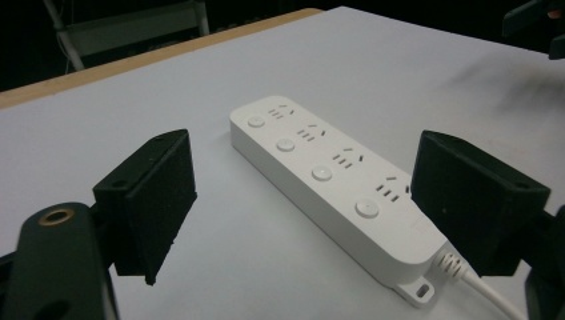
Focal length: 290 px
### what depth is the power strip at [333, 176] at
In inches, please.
around 8.4 inches

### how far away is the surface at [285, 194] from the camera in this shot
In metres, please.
around 0.237 metres

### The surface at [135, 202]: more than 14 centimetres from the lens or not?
no

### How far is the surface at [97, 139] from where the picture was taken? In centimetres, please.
around 29.8 centimetres

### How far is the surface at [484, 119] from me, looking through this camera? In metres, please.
around 0.328 metres

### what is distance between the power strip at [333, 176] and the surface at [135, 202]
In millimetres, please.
around 163 millimetres

